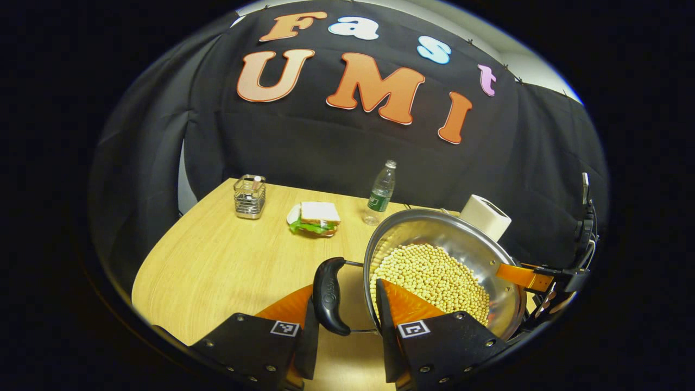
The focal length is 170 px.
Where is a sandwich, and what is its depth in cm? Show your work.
Pixel: (317, 220)
Edges: (297, 216), (340, 220)
Size in pixels = sqrt((340 - 297)^2 + (220 - 216)^2) = 43 px
Physical size ≈ 11.1 cm
Depth = focal length * physical size / size in pixels = 170 * 11.1 / 43 = 43.9 cm
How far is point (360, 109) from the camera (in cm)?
59.4
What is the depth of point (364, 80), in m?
0.52
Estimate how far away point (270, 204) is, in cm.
51.5
